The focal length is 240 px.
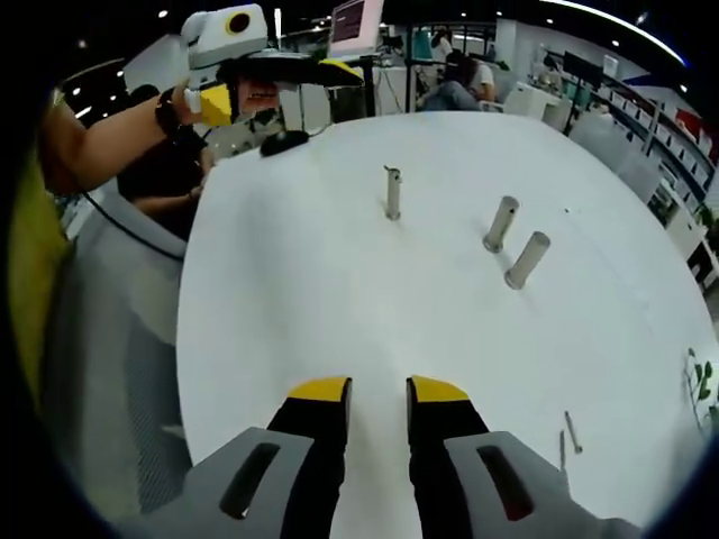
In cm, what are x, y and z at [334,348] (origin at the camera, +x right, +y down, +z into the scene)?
(-3.1, 6.3, 19.2)

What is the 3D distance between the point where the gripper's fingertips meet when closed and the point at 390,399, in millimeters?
54

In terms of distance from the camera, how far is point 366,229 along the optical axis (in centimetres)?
27.4

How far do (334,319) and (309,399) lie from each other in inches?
4.95

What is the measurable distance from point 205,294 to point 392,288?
8.50 inches

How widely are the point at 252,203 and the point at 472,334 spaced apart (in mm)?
345

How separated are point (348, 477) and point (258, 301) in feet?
0.60

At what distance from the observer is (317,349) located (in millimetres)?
192

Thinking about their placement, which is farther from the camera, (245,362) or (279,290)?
(279,290)

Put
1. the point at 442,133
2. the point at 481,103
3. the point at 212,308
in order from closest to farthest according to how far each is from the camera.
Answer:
1. the point at 212,308
2. the point at 442,133
3. the point at 481,103

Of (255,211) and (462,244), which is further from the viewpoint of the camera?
(255,211)

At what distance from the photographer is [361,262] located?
0.24 metres

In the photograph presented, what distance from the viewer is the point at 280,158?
0.41 metres

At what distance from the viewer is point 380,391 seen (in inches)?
6.66

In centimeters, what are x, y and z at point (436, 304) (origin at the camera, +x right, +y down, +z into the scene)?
(6.0, 2.8, 21.2)

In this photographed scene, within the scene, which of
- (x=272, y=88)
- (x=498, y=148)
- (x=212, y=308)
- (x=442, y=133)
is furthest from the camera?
(x=442, y=133)

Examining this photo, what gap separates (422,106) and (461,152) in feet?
6.03

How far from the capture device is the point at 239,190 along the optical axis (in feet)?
1.17

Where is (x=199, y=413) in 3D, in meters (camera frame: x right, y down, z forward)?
(-0.161, 0.131, 0.150)

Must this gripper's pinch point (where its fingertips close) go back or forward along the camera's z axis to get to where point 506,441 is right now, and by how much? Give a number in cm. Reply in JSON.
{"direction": "back", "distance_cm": 7.8}

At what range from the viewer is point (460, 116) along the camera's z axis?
55.3 centimetres

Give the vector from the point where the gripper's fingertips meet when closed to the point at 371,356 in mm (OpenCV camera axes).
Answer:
(-4, 6, 62)

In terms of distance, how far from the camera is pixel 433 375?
17.4 centimetres

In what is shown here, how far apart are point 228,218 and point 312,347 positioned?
25.3 cm

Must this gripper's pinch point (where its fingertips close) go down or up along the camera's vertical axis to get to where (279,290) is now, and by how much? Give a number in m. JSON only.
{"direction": "up", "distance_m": 0.045}

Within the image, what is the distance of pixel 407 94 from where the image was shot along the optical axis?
1.49 metres
